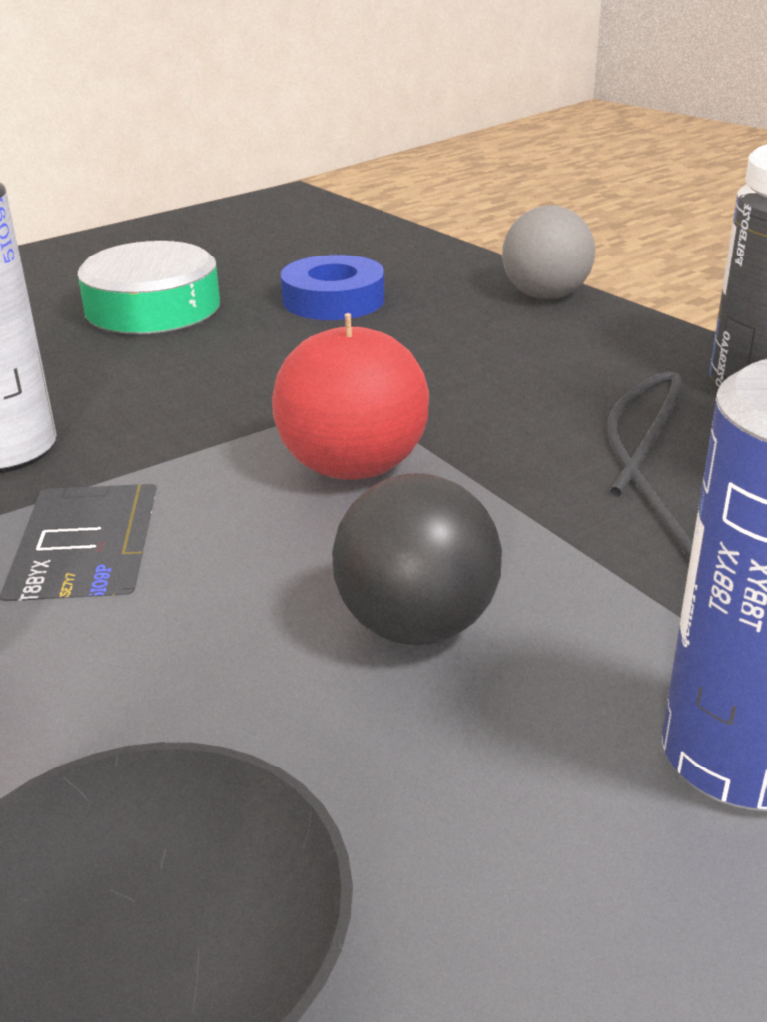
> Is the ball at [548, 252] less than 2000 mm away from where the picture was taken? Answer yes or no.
yes
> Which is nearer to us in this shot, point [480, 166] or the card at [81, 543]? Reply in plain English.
When point [480, 166] and the card at [81, 543] are compared by distance to the camera, the closer is the card at [81, 543].
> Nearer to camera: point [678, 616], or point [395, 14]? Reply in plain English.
Between point [678, 616] and point [395, 14], the one closer to the camera is point [678, 616].
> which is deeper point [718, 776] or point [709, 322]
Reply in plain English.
Of point [718, 776] and point [709, 322], the one sitting further away is point [709, 322].
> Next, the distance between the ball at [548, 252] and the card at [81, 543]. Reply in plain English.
The actual distance between the ball at [548, 252] and the card at [81, 543] is close to 350 mm.
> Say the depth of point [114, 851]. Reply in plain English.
From the viewpoint of this photo, point [114, 851] is 324 mm away.
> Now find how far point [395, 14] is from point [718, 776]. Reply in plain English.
Measured in 3D, the distance from point [718, 776] to point [395, 14] is 3314 mm.
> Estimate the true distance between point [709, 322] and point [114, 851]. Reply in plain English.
The distance of point [709, 322] from point [114, 851] is about 2148 mm.
